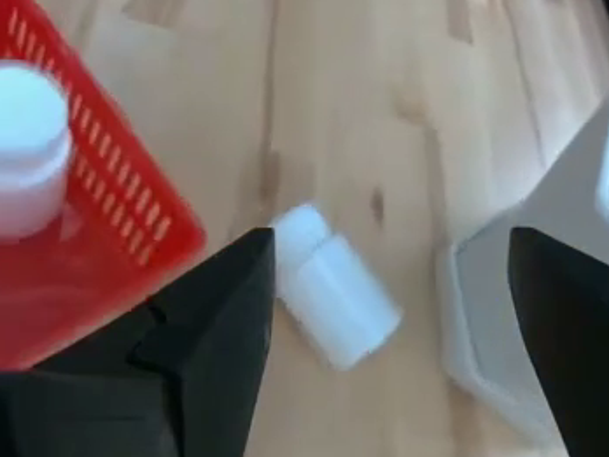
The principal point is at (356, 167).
Quick one: the bottle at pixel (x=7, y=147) relative to the gripper fingertips, in mm, axes x right, y forward, z up?
[-122, 74, 23]
